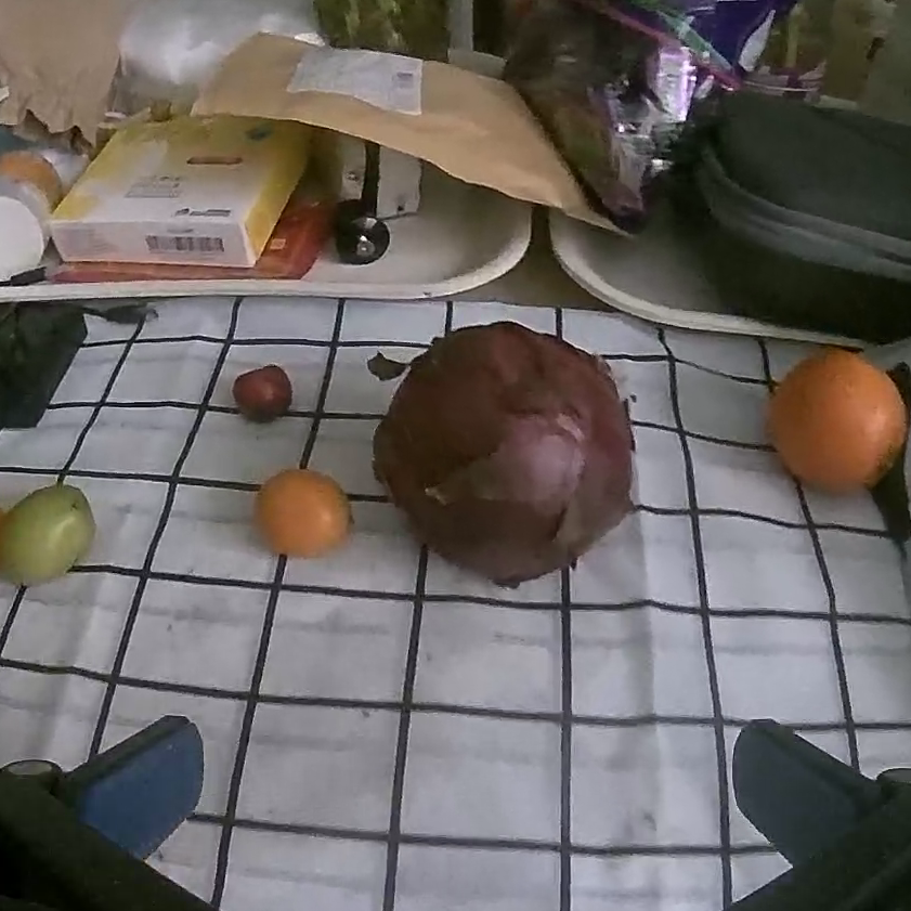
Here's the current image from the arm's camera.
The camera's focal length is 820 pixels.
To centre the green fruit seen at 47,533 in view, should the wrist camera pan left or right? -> Left.
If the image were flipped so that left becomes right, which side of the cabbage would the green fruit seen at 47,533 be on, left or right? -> Right.
